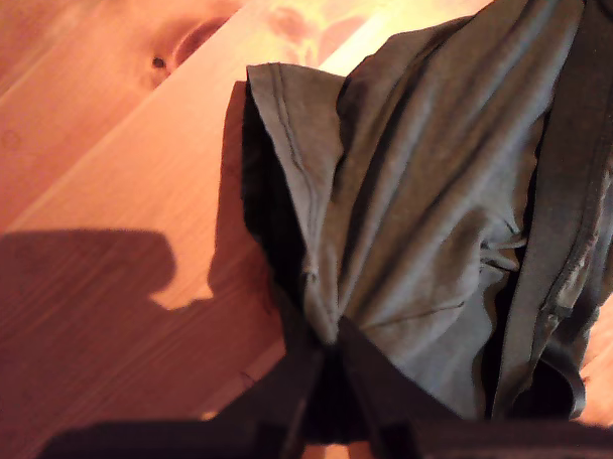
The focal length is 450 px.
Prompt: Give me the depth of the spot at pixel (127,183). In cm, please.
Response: 24.0

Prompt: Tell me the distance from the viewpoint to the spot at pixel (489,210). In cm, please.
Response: 23.4

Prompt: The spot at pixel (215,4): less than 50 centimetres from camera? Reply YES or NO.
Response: YES

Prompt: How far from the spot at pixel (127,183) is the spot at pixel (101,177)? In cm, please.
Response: 1.3

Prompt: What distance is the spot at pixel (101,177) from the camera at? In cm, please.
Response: 23.9

